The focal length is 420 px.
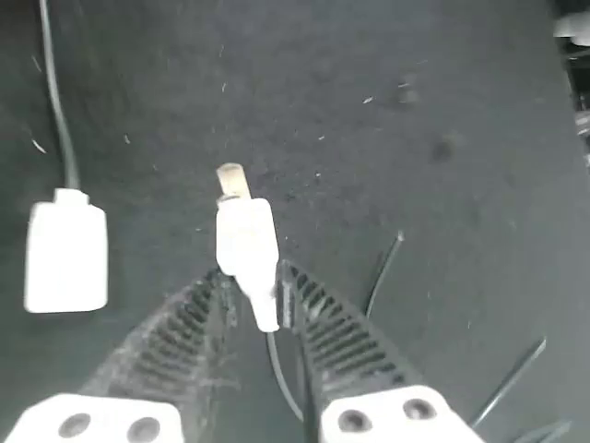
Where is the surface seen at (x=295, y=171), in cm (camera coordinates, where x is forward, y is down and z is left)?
(25.5, -2.7, -0.3)

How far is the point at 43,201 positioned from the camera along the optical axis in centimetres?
20.3

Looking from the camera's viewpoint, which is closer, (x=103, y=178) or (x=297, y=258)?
(x=103, y=178)

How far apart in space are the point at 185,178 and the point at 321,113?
9.3cm

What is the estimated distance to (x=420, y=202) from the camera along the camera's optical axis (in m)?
0.292

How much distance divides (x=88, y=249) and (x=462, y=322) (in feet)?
0.833

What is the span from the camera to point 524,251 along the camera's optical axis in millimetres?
332

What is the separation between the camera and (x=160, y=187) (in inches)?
8.82

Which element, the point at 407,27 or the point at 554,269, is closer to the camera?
the point at 407,27

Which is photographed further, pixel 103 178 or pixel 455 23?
pixel 455 23

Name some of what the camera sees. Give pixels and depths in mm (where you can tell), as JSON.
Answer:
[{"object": "plug", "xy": [247, 243]}, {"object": "socket", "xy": [64, 258], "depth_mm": 189}]

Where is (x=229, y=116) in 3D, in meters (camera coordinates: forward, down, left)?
(0.237, -0.056, 0.035)

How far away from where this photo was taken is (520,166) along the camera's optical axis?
33.0 cm

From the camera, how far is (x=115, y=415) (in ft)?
0.235

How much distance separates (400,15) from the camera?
282 millimetres

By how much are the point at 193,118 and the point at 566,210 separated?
12.37 inches

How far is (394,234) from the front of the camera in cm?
28.4

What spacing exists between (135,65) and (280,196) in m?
0.105
